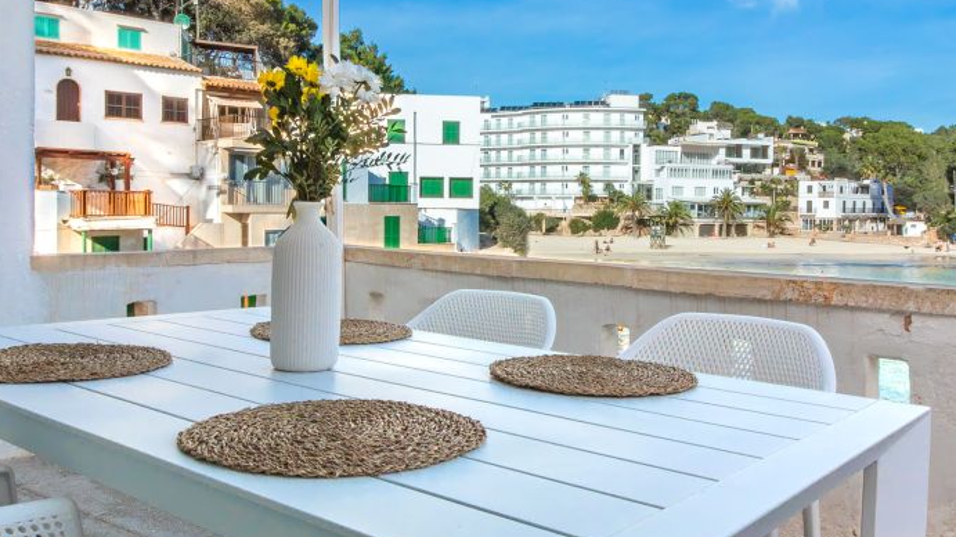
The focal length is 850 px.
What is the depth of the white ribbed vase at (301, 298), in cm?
170.6
